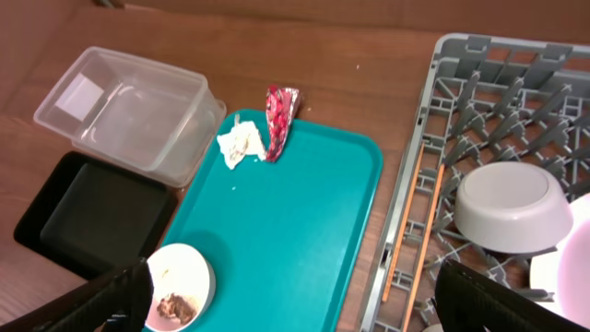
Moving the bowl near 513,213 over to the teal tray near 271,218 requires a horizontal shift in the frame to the left.
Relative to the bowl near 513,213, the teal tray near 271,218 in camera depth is farther.
